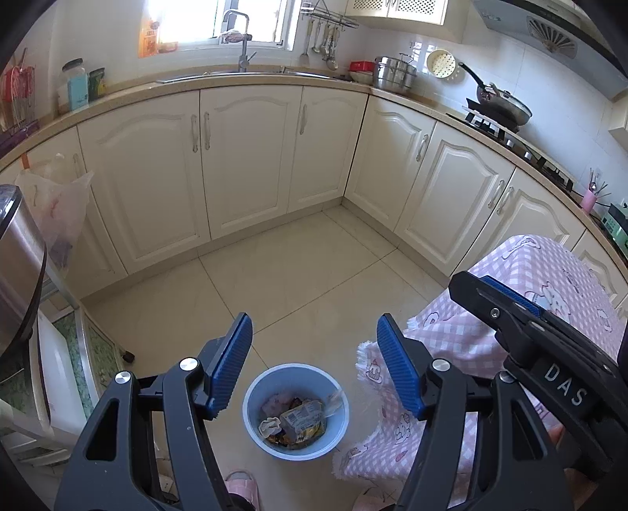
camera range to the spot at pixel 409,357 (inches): 3.2
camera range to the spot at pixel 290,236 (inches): 49.4
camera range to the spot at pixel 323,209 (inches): 57.3
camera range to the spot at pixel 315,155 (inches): 43.8
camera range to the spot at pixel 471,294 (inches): 4.2
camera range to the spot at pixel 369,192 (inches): 52.1
